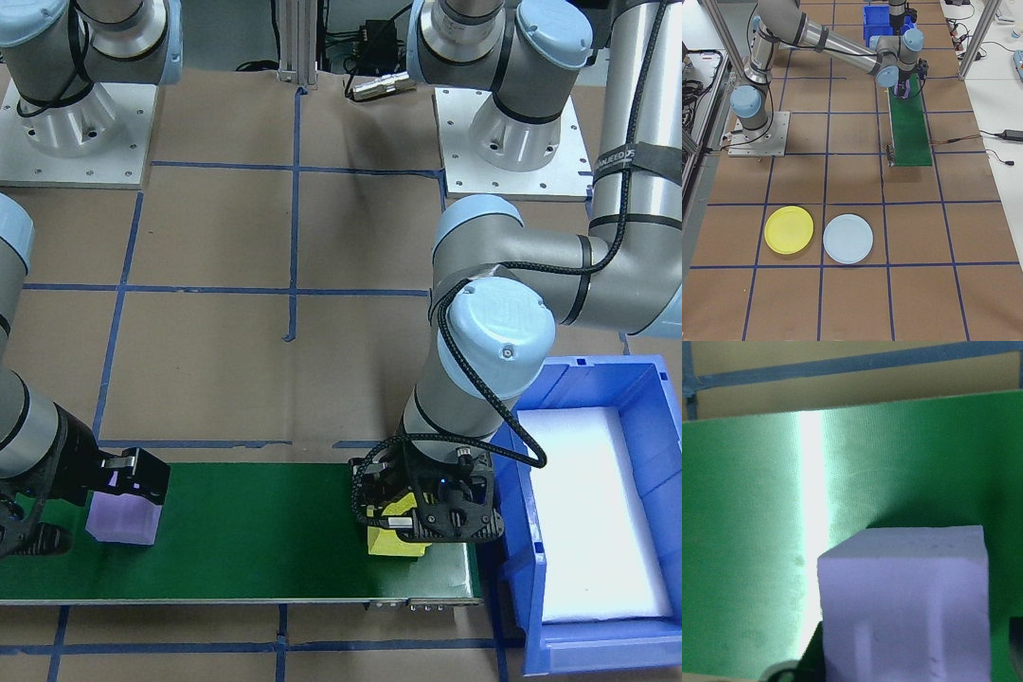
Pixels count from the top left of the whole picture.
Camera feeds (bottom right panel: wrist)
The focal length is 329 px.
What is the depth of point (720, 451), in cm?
17.7
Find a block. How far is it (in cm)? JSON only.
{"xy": [906, 604], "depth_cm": 11.4}
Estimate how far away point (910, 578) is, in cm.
11.3
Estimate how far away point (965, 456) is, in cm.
15.3
